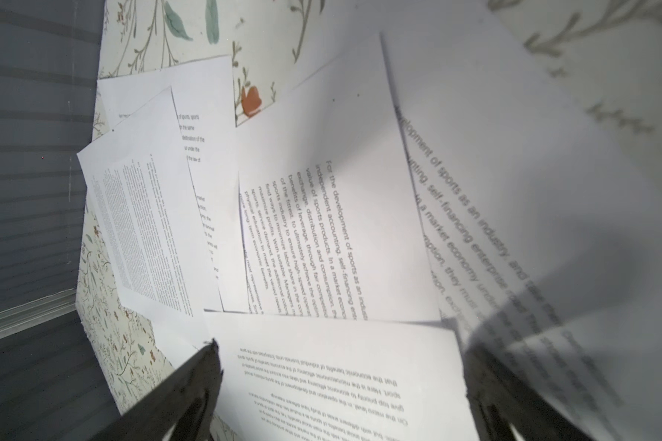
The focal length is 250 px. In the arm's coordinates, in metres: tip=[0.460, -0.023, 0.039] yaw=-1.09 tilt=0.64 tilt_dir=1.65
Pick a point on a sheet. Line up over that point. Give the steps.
Sheet: pixel (135, 166)
Where the gripper would land: (375, 321)
Gap right in the image ≈ -0.253 m
Gap up in the image ≈ 0.061 m
Image right, in the arm's axes = (cos(yaw), sin(yaw)) = (cos(-1.09), sin(-1.09)) = (0.462, -0.887)
Image up, in the arm's axes = (-sin(yaw), cos(yaw)) = (0.887, 0.462)
Move = gap right × image right + gap up × image up = -0.253 × (0.462, -0.887) + 0.061 × (0.887, 0.462) = (-0.063, 0.253) m
New position = tip + move = (0.460, -0.023) + (-0.063, 0.253) = (0.397, 0.230) m
Distance to move = √((-0.063)² + 0.253²) = 0.261 m
Already lined up (within 0.02 m)? 0.261 ≥ 0.02, so no
